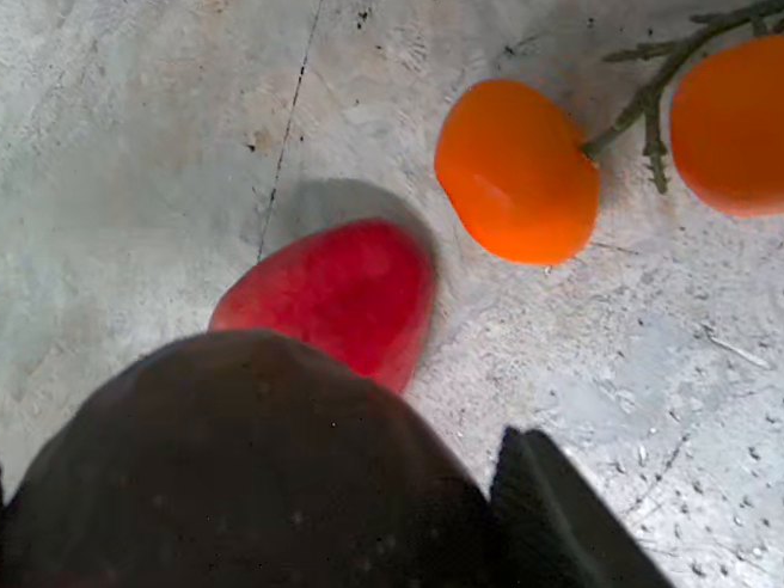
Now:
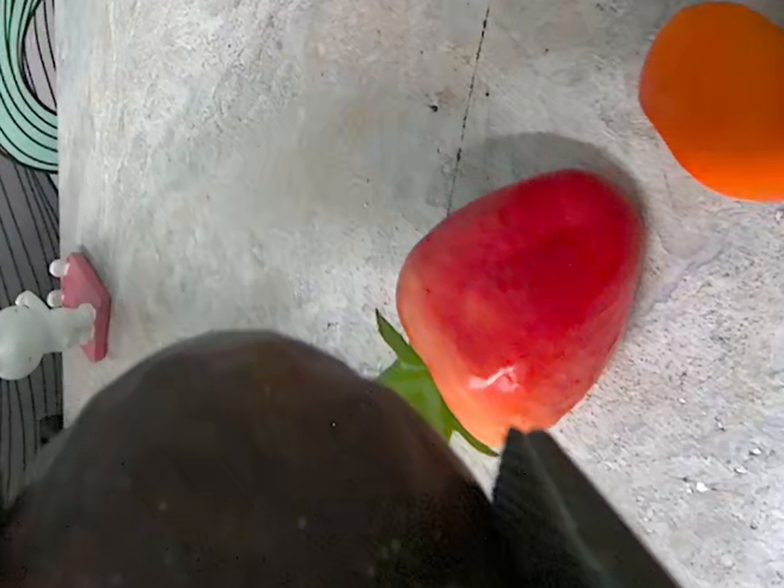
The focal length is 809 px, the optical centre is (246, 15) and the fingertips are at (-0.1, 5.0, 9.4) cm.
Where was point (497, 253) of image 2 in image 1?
[307, 298]
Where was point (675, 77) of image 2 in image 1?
[468, 144]
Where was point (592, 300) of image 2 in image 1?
[389, 343]
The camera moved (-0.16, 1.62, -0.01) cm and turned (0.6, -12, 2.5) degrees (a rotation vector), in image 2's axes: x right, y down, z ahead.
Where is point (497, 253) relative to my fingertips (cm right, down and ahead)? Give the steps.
Same point in image 1: (307, 298)
Lens distortion: small
Corrected for the turn = (307, 298) rotated by (-0.6, 12, -2.5) degrees = (497, 312)
Disparity in y = 312 − 253 = 59 px
Pixels from centre = 312 − 15 = 297 px
Depth = (focal length × move down − pixels from centre × move ahead) ÷ disparity = (809 × 1.62 − 297 × (-0.01)) ÷ 59 = (1310.58 − (-2.97)) ÷ 59 = 1313.55 ÷ 59 = 22.3 cm
Right of the camera ≈ 6.9 cm
Down from the camera ≈ 6.1 cm
From the fingertips = (right, down, depth) − fingertips = (6.9, 6.1, 22.3) − (-0.1, 5.0, 9.4) = (7.0, 1.1, 12.9) cm
Between the fingers? no
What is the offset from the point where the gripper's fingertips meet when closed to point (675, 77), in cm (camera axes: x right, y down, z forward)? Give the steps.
Same point in image 1: (468, 144)
Lens distortion: small
Corrected for the turn = (468, 144) rotated by (-0.6, 12, -2.5) degrees = (671, 150)
Disparity in y = 150 − 77 = 73 px
Pixels from centre = 150 − 15 = 135 px
Depth = (focal length × move down − pixels from centre × move ahead) ÷ disparity = (809 × 1.62 − 135 × (-0.01)) ÷ 73 = (1310.58 − (-1.35)) ÷ 73 = 1311.93 ÷ 73 = 18.0 cm
Right of the camera = (x − centre x) × depth ÷ focal length = (675 − 246) × 18.0 ÷ 809 = 9.5 cm
Down from the camera = (y − centre y) × depth ÷ focal length = (77 − 15) × 18.0 ÷ 809 = 1.4 cm
From the fingertips = (right, down, depth) − fingertips = (9.5, 1.4, 18.0) − (-0.1, 5.0, 9.4) = (9.6, -3.6, 8.6) cm
Between the fingers? no
